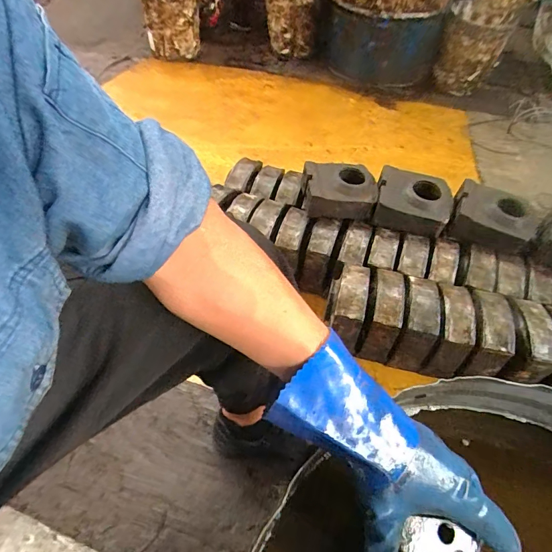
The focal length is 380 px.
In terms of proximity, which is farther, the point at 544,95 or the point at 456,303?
the point at 544,95

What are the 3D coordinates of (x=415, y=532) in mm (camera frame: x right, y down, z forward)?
(120, 221, 332)

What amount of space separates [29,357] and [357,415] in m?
0.24

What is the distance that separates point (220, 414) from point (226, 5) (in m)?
2.52

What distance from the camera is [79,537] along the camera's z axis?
26.15 inches

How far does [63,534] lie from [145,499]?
13.5 centimetres

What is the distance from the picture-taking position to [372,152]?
1.63 meters

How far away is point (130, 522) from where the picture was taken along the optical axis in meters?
0.69

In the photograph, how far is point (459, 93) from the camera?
2002mm

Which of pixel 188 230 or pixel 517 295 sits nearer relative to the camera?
pixel 188 230

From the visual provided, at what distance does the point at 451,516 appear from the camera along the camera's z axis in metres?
0.33

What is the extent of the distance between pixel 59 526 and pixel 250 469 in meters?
0.34

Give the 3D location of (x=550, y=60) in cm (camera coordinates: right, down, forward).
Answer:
(155.7, -122.1, 214.7)

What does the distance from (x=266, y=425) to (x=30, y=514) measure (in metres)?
0.45

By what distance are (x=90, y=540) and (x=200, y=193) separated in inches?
26.85

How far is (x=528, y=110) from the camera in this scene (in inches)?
70.81

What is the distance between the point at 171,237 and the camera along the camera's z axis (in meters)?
0.29

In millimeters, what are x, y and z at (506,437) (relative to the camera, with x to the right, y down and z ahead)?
(339, 238, 566)

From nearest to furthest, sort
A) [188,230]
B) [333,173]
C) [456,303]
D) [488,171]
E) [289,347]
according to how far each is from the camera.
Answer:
1. [188,230]
2. [289,347]
3. [456,303]
4. [333,173]
5. [488,171]

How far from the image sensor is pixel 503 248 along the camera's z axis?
0.97m

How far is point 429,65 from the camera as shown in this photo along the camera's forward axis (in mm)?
2041

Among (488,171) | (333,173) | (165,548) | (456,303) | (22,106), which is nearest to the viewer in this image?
(22,106)

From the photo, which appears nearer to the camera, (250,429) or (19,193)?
(19,193)
